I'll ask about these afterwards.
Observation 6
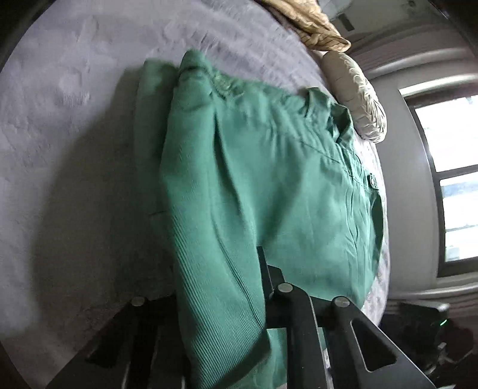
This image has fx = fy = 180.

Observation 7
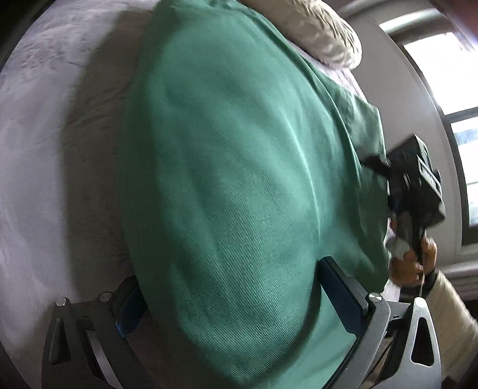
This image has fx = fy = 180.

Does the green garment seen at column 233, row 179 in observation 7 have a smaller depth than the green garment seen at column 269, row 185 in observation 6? yes
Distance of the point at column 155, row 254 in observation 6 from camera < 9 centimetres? no
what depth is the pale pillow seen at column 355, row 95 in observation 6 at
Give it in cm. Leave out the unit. 39.7
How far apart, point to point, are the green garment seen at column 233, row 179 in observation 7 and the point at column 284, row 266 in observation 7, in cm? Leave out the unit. 4.5
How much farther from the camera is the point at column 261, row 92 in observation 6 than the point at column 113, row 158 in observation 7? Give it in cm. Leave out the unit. 9.4
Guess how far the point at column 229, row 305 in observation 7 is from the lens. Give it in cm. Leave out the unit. 6.3
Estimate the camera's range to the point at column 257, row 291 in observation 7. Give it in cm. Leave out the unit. 6.8
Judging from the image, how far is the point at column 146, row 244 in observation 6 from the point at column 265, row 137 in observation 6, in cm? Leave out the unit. 14.1
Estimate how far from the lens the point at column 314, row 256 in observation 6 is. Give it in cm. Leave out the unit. 17.6
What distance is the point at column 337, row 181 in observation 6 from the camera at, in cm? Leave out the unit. 23.1
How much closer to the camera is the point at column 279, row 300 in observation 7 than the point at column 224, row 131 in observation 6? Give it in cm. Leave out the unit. 6.8
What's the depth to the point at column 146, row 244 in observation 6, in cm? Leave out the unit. 11.3
